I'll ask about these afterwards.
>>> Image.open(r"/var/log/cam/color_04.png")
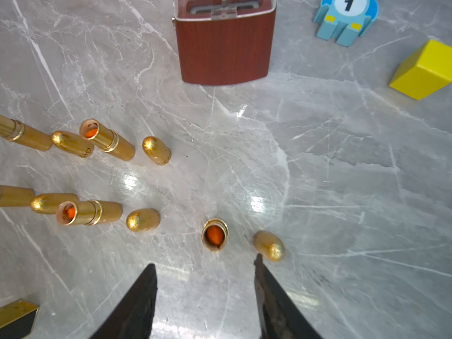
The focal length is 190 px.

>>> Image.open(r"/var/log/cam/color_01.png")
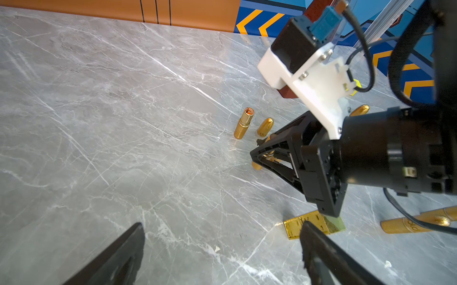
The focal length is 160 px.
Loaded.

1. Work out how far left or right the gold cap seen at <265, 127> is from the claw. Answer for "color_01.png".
Right: 7.4 cm
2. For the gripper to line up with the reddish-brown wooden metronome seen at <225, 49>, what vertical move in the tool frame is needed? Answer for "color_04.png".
Up: 9.9 cm
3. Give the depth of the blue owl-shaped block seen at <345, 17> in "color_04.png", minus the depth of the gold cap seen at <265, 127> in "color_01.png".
-9.6 cm
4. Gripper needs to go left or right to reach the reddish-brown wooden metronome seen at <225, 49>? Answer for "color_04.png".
Right
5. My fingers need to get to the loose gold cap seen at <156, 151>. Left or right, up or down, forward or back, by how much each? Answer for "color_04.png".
Left: 4.5 cm, up: 2.4 cm, forward: 9.2 cm
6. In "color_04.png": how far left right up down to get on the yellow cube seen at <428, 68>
Right: 18.7 cm, up: 8.4 cm
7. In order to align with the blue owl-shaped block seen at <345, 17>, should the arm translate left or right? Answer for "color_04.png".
Right
